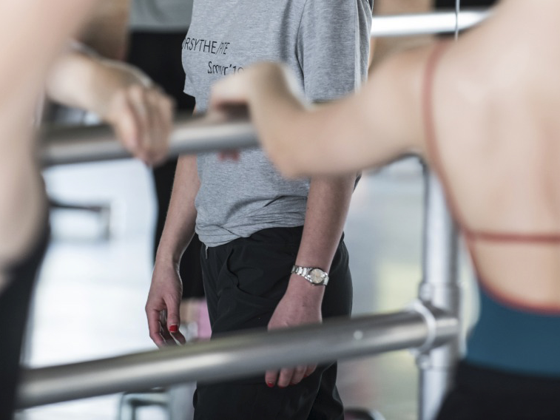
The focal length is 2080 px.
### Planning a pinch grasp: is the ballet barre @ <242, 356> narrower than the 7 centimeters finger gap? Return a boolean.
true

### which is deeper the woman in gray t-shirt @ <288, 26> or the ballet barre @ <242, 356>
the woman in gray t-shirt

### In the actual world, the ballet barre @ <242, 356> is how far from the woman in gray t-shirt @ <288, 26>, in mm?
around 890 millimeters

